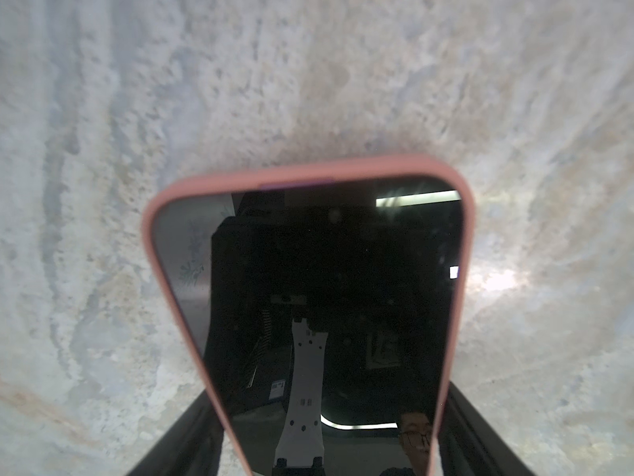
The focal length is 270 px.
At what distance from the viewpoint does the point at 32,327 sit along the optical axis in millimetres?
99

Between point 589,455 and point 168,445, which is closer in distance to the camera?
point 168,445

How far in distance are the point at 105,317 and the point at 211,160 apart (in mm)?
69

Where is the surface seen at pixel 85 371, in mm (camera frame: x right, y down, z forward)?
(-91, 49, 107)

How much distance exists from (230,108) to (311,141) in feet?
0.064

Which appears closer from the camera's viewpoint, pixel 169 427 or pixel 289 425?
pixel 289 425

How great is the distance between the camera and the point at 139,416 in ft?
0.387

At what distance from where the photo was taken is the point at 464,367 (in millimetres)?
90

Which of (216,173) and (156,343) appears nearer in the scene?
(216,173)

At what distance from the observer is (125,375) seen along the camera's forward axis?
10.7 centimetres

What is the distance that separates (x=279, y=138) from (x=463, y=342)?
0.082 m

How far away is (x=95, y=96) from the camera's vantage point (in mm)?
64

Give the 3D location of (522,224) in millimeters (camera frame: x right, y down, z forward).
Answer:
(54, -3, 67)

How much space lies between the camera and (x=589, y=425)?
9.7cm

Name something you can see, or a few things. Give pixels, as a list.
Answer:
- dark phone [325,268]
- pink phone case [304,169]

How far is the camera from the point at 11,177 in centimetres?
7.4

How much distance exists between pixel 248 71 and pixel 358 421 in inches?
3.80

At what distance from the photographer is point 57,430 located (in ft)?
0.418
